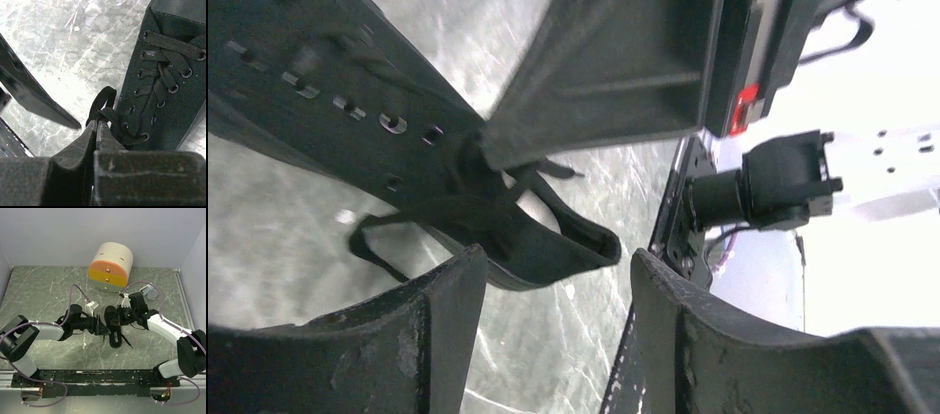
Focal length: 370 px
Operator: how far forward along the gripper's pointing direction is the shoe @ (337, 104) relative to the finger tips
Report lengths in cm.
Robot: 4.1 cm
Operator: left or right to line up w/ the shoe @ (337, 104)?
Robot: left
